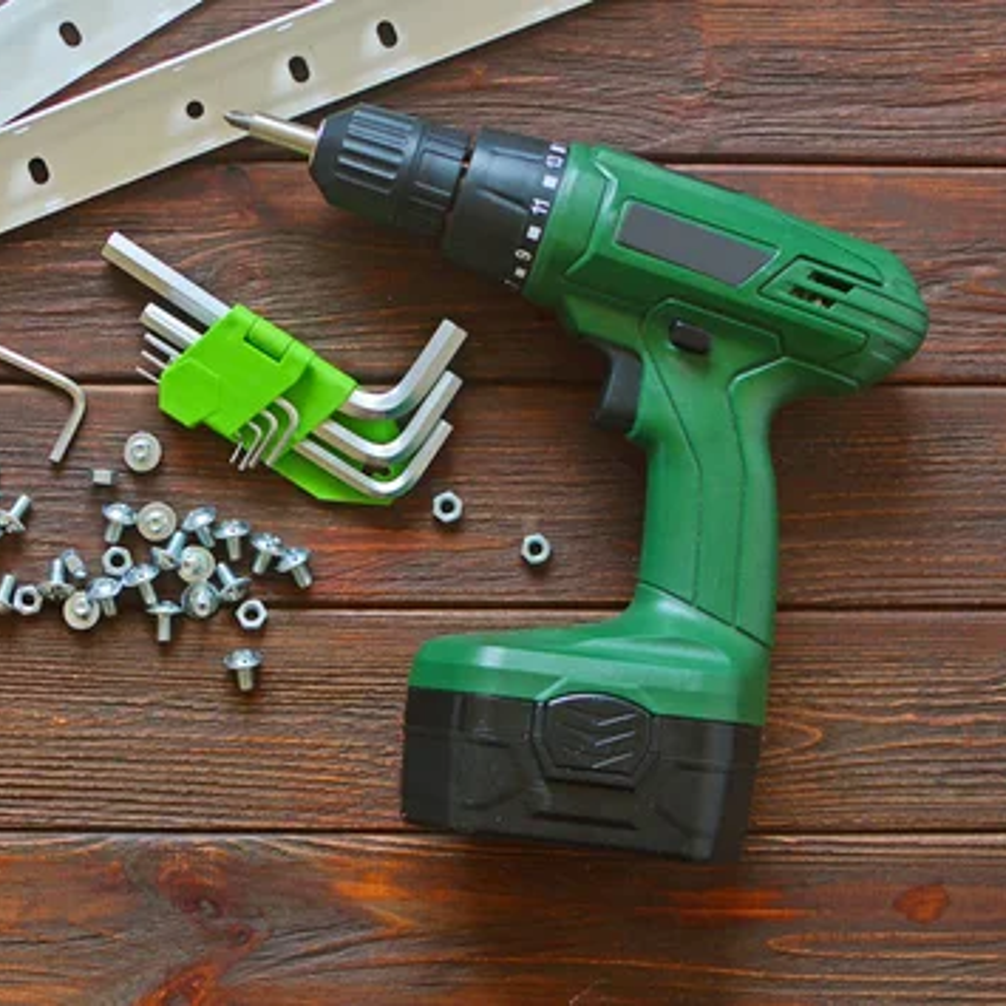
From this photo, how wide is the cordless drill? 22.6 cm
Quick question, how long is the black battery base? 11.2 cm
